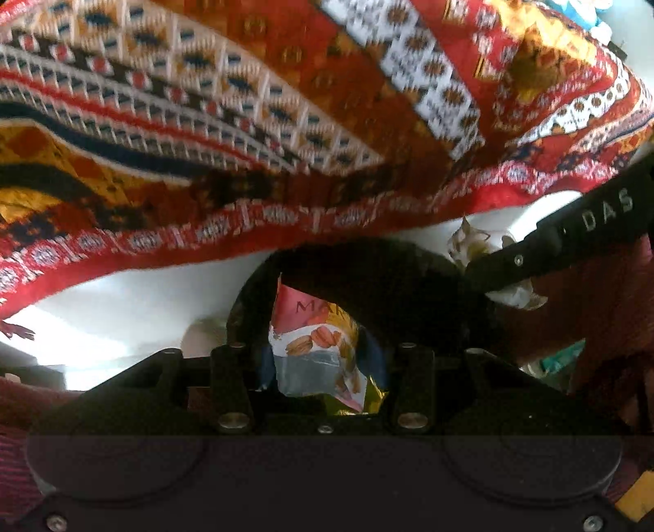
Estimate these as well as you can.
Question: How far back from the surface at (196, 58) is the surface at (420, 116) along the optical axis in centimetres? Return JSON.
Answer: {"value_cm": 6.3}

Question: So how far away from us is the surface at (390, 75) in this picture in centimetres? Return JSON.
Answer: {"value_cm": 13.9}

Question: Ranking the surface at (152, 264) and the surface at (254, 61) by distance from the camera, which comes out farther? Return JSON.
Answer: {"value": "surface at (152, 264)"}

Question: At what distance from the camera does the surface at (471, 159) appear in centimetres? Return JSON.
Answer: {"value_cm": 22.7}

Question: Estimate the distance between the camera and the surface at (156, 33). Report lengths in centimetres. Return JSON.
Answer: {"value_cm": 8.7}

